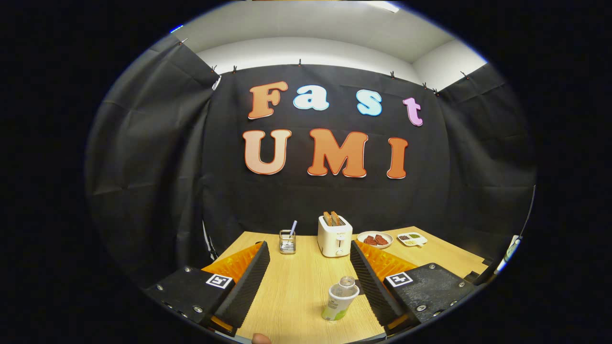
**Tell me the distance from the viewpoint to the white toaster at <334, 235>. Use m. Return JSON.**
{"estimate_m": 0.569}

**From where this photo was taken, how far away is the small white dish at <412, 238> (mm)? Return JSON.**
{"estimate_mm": 630}

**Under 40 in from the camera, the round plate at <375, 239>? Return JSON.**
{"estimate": true}

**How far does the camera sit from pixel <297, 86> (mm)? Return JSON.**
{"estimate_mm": 853}

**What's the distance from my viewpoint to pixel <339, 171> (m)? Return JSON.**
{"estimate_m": 0.858}

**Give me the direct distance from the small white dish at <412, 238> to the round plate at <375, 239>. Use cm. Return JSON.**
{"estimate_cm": 20.7}

